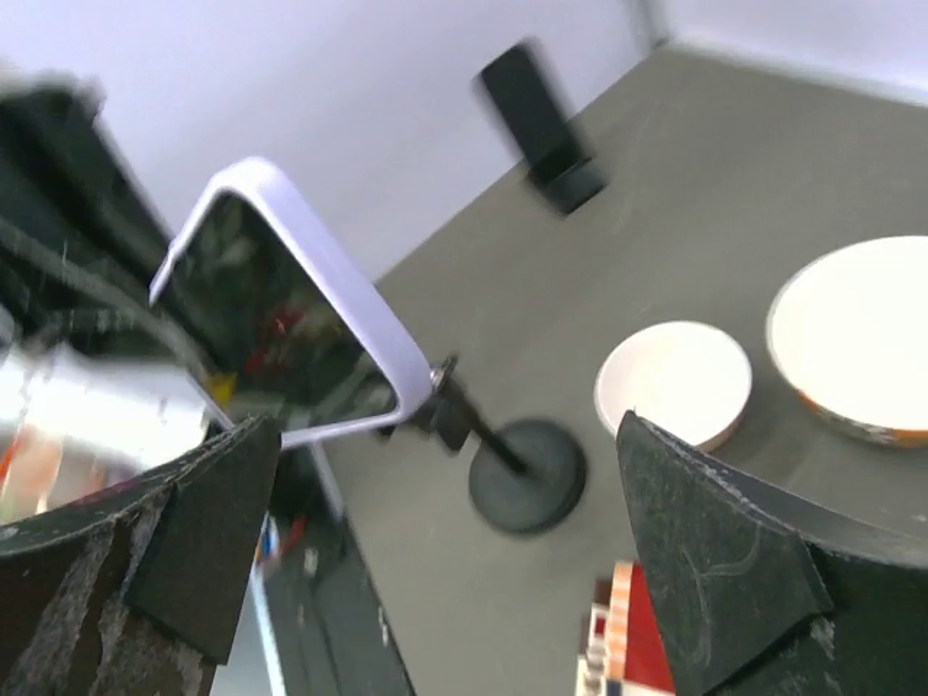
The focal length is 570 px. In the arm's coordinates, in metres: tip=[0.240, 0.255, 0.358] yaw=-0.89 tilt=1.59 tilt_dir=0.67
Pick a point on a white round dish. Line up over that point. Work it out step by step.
White round dish: pixel (846, 322)
Where the gripper would land: (449, 429)
Error right in the image ≈ 0.184 m
Error up in the image ≈ 0.222 m
Image right, in the arm's axes = (cos(yaw), sin(yaw)) = (cos(-0.89), sin(-0.89)) = (0.629, -0.777)
Image up, in the arm's axes = (-sin(yaw), cos(yaw)) = (0.777, 0.629)
Move = error right · image right + error up · image up = 0.184 · (0.629, -0.777) + 0.222 · (0.777, 0.629) = (0.288, -0.003) m
Goal = tip + move = (0.240, 0.255) + (0.288, -0.003) = (0.528, 0.252) m
Length of the move = √(0.288² + (-0.003)²) = 0.288 m
Lined up already (within 0.02 m)? 0.288 ≥ 0.02, so no
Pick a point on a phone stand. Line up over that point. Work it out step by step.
Phone stand: pixel (527, 482)
Where the gripper would land: (449, 429)
Error right in the image ≈ -0.099 m (measured parallel to the ground, though from here the point appears right of the landing spot)
Error up in the image ≈ 0.169 m (measured parallel to the ground, though from here the point appears below the landing spot)
Image right, in the arm's axes = (cos(yaw), sin(yaw)) = (cos(-0.89), sin(-0.89)) = (0.629, -0.777)
Image up, in the arm's axes = (-sin(yaw), cos(yaw)) = (0.777, 0.629)
Move = error right · image right + error up · image up = -0.099 · (0.629, -0.777) + 0.169 · (0.777, 0.629) = (0.069, 0.183) m
Goal = tip + move = (0.240, 0.255) + (0.069, 0.183) = (0.309, 0.438) m
Length of the move = √(0.069² + 0.183²) = 0.196 m
Lined up already (within 0.02 m)? 0.196 ≥ 0.02, so no
